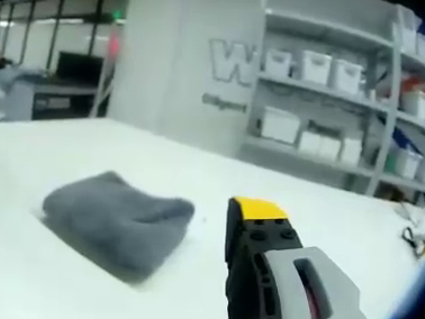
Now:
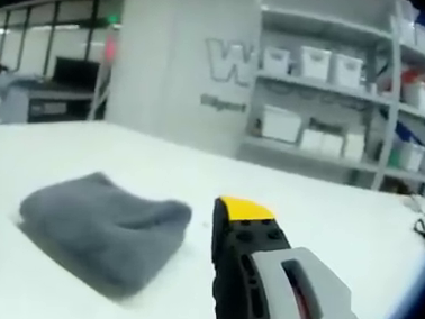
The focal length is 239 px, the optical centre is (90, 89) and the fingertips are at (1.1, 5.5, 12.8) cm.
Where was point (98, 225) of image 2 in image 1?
[115, 219]
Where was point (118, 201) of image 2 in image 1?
[131, 199]
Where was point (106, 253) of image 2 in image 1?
[122, 243]
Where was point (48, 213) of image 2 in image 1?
[72, 209]
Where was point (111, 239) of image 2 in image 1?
[127, 232]
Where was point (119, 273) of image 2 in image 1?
[133, 261]
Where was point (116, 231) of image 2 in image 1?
[130, 225]
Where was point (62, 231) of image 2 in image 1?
[84, 225]
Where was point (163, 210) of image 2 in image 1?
[169, 207]
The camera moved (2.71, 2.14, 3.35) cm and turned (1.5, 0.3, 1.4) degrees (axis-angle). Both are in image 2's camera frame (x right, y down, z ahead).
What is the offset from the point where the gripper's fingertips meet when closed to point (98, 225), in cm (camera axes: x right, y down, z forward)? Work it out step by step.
Match in image 1: (115, 219)
Lens distortion: too large to triangulate
Depth by eye: about 26.0 cm
Right of the camera: about 1.0 cm
Down from the camera: about 16.6 cm
Offset = (right, down, depth) - fingertips = (1.0, 16.6, 26.0) - (1.1, 5.5, 12.8) = (-0.1, 11.1, 13.2) cm
Between the fingers? no
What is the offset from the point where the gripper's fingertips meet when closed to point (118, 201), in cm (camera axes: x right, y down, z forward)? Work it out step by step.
Match in image 1: (131, 199)
Lens distortion: too large to triangulate
Depth by eye: about 31.7 cm
Right of the camera: about 4.1 cm
Down from the camera: about 16.1 cm
Offset = (right, down, depth) - fingertips = (4.1, 16.1, 31.7) - (1.1, 5.5, 12.8) = (3.0, 10.6, 18.9) cm
Between the fingers? no
